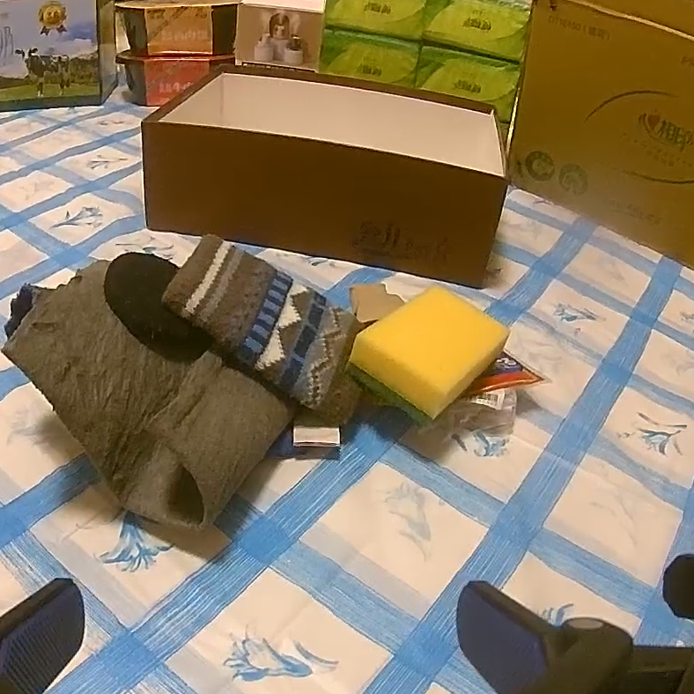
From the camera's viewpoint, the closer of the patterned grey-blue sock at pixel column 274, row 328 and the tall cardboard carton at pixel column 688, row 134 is the patterned grey-blue sock.
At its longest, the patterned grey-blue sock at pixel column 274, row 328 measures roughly 127 mm.
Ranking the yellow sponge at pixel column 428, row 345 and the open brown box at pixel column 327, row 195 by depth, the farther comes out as the open brown box.
